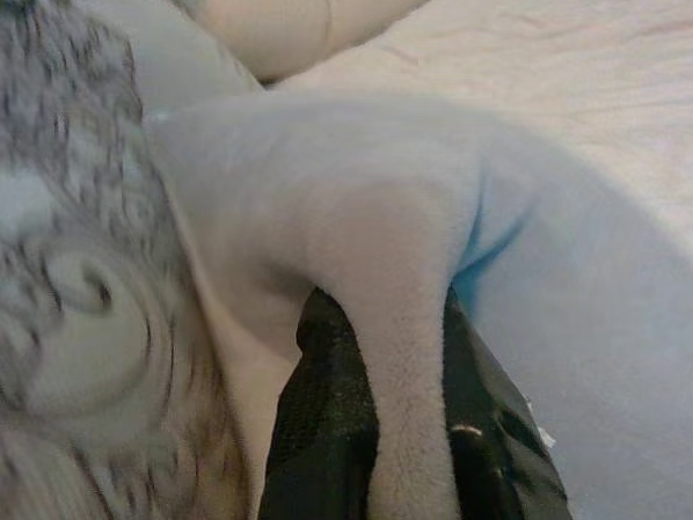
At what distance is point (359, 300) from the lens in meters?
0.069

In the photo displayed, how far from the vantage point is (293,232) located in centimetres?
9.1

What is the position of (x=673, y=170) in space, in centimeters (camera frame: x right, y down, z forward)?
(25.4, -6.9, 36.3)

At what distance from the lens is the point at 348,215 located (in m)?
0.080

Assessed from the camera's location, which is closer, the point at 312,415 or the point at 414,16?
the point at 312,415

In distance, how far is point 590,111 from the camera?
477 mm

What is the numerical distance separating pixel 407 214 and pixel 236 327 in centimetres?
8.3

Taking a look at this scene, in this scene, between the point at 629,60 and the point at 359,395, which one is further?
the point at 629,60

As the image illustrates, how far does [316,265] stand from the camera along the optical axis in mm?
79

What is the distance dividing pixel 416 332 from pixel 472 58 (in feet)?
2.343

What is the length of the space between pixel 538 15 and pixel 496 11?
0.094 meters

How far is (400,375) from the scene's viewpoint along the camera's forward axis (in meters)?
0.062

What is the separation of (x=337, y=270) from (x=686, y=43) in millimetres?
608

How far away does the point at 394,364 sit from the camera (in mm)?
63

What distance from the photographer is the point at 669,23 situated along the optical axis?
1.776 feet

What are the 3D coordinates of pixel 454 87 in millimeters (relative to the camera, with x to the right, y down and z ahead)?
(148, -235, 643)

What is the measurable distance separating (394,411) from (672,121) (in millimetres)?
474

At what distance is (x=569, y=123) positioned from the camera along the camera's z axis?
0.473m

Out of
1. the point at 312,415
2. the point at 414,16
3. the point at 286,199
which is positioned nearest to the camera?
the point at 312,415

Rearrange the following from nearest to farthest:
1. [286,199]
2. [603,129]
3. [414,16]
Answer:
[286,199]
[603,129]
[414,16]

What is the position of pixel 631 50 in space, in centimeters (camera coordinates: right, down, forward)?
(32.4, -23.9, 53.5)

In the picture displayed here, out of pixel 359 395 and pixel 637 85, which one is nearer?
pixel 359 395
